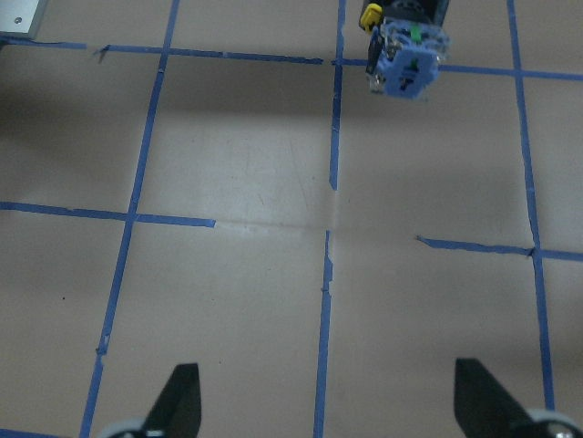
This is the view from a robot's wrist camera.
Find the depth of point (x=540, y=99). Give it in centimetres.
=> Around 55.0 cm.
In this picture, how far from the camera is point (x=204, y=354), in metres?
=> Around 0.456 m.
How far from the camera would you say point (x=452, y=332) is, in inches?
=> Around 18.1 in.
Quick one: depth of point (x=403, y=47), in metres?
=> Around 0.228 m.
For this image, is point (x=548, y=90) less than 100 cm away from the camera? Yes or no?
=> Yes.
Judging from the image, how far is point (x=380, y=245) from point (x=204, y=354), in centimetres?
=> Around 23.1 cm.
